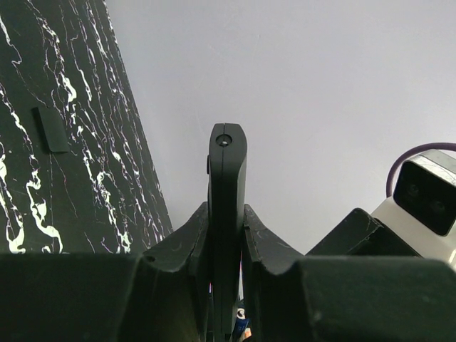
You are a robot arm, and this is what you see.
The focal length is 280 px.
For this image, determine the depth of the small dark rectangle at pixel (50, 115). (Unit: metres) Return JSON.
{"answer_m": 0.351}
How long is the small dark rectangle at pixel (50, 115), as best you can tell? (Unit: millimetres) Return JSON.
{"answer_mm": 58}
